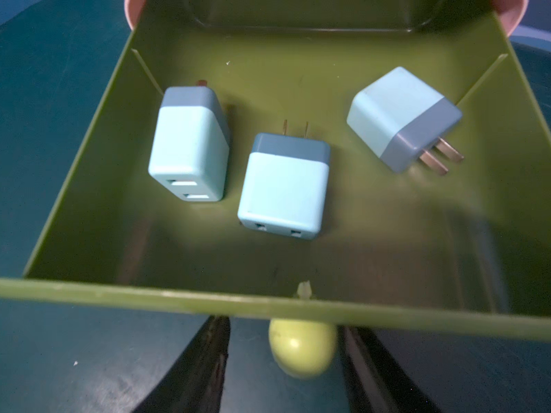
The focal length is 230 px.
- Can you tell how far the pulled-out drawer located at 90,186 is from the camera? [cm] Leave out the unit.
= 10.5
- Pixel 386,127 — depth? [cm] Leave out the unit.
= 11.5
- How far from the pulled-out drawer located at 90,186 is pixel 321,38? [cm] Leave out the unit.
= 16.2
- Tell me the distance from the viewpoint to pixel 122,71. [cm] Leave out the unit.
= 11.8
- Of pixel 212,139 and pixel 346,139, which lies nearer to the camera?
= pixel 212,139
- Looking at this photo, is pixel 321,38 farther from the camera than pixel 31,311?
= No
